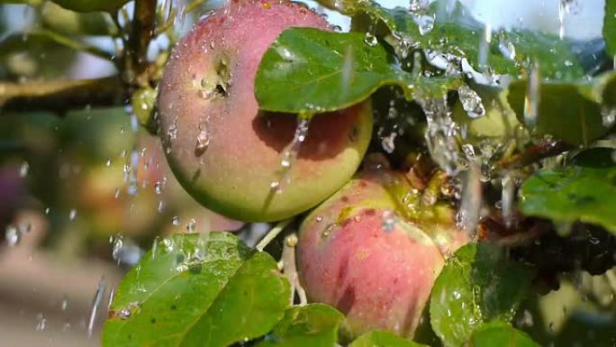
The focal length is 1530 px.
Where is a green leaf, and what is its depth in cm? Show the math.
Pixel: (330, 73)
Edge pixels: (258, 71), (458, 80)
Size in the image = √((458 − 258)² + (80 − 71)²) = 200 px
Physical size ≈ 7.0 cm
Depth = focal length × physical size / size in the image = 1530 × 7.0 / 200 = 53.5 cm
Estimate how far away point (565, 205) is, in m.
0.48
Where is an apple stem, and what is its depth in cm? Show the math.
Pixel: (293, 269)
Edge pixels: (287, 236), (300, 305)
Size in the image = √((300 − 287)² + (305 − 236)²) = 70 px
Physical size ≈ 2.6 cm
Depth = focal length × physical size / size in the image = 1530 × 2.6 / 70 = 56.8 cm
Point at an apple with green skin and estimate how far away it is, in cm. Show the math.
Pixel: (373, 255)
Edge pixels: (340, 190), (411, 336)
Size in the image = √((411 − 340)² + (336 − 190)²) = 162 px
Physical size ≈ 5.8 cm
Depth = focal length × physical size / size in the image = 1530 × 5.8 / 162 = 54.8 cm
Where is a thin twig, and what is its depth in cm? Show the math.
Pixel: (272, 234)
Edge pixels: (257, 249), (292, 218)
Size in the image = √((292 − 257)² + (249 − 218)²) = 47 px
Physical size ≈ 1.7 cm
Depth = focal length × physical size / size in the image = 1530 × 1.7 / 47 = 55.3 cm
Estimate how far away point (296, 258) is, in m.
0.57
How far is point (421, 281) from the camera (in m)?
0.55
